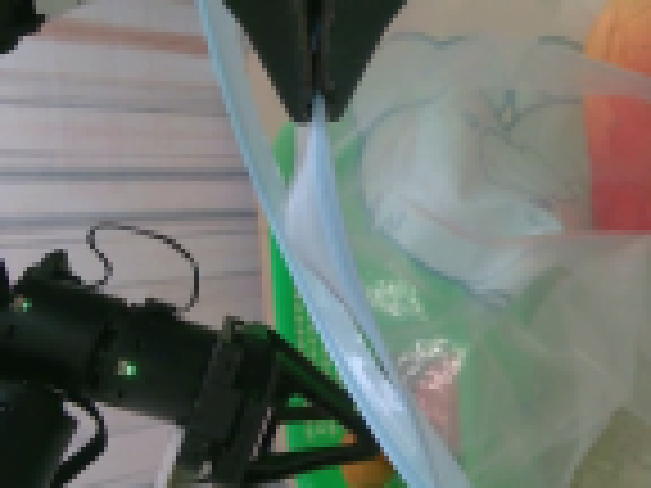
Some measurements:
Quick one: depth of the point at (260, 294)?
roughly 85.8 centimetres
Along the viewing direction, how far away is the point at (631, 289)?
roughly 23.8 centimetres
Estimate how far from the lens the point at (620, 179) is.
roughly 23.7 centimetres
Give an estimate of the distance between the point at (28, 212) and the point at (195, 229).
roughly 24.9 centimetres
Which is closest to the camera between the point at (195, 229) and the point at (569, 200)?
the point at (569, 200)
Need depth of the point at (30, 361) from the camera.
roughly 22.9 centimetres
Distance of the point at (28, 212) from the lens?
roughly 69.5 centimetres
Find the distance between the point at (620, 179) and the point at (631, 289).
roughly 5.7 centimetres
